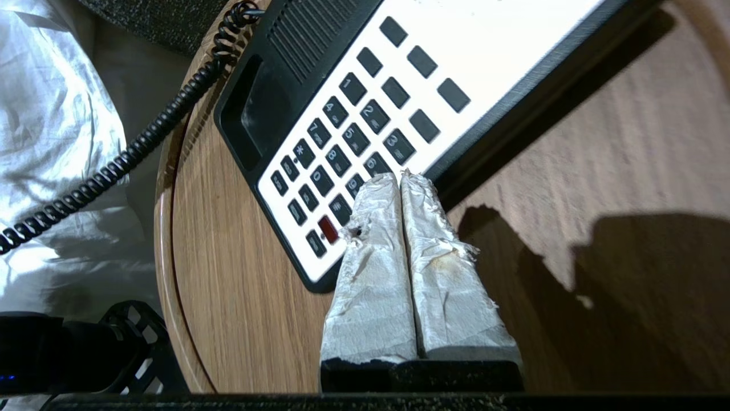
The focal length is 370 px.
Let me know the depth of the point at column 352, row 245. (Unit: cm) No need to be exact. about 9 centimetres
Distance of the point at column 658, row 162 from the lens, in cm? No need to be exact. about 15 centimetres
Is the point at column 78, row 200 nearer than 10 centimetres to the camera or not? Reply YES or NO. NO
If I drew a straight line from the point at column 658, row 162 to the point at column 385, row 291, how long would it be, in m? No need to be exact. about 0.14 metres
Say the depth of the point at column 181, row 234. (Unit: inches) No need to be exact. about 13 inches
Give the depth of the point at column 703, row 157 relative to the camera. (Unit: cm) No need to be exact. about 14 centimetres
